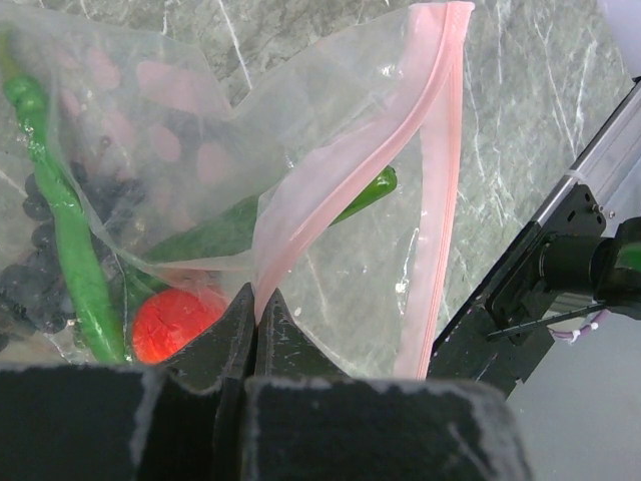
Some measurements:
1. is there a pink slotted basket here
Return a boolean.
false
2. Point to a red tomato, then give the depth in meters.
<169, 323>, 0.235 m
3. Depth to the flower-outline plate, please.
not found
